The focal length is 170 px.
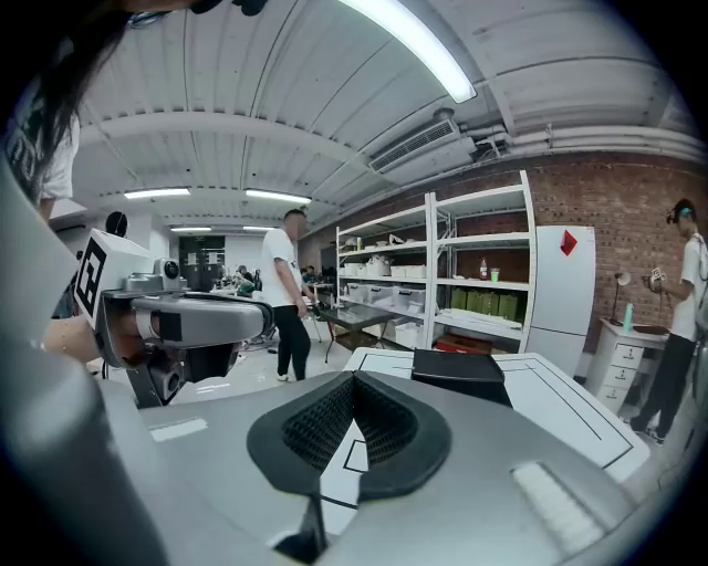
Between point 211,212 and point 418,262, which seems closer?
point 418,262

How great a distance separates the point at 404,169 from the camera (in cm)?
210.3

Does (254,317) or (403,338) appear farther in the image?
(403,338)

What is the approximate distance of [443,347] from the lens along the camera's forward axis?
1840mm

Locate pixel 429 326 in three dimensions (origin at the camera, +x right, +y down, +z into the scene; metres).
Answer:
(0.899, 0.462, 1.827)

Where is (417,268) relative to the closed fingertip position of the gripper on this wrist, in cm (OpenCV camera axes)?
(79.9, -28.6, 185.3)

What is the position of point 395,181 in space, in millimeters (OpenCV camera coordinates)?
(716, -1767, 2488)

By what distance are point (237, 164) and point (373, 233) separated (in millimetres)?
2823

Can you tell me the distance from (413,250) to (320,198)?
2738 millimetres

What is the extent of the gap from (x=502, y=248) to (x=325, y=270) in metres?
3.932

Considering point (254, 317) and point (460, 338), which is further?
point (460, 338)

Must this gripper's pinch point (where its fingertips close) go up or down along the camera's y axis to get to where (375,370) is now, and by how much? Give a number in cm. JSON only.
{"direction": "down", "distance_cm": 23.1}

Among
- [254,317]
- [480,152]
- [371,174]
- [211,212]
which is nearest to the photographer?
[254,317]

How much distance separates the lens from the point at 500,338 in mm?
1573

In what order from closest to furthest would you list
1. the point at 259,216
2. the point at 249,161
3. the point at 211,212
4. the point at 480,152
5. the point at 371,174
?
1. the point at 480,152
2. the point at 249,161
3. the point at 371,174
4. the point at 211,212
5. the point at 259,216

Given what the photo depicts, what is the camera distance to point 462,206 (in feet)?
5.205

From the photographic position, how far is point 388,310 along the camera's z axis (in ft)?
7.440

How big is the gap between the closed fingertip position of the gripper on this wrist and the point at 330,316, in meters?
1.655

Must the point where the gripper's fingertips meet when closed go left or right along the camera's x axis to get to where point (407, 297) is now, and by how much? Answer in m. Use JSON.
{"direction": "right", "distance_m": 0.683}

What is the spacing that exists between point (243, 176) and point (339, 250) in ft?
7.721

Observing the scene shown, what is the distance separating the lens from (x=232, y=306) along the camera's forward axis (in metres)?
0.104

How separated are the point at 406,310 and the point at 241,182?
3.775m

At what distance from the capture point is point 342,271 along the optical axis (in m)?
3.214

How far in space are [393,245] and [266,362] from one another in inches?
89.83

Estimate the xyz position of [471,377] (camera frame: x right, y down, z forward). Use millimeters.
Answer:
(307, 233, 347)

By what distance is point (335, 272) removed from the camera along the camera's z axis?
14.345 feet

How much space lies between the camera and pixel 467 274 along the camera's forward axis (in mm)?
1993
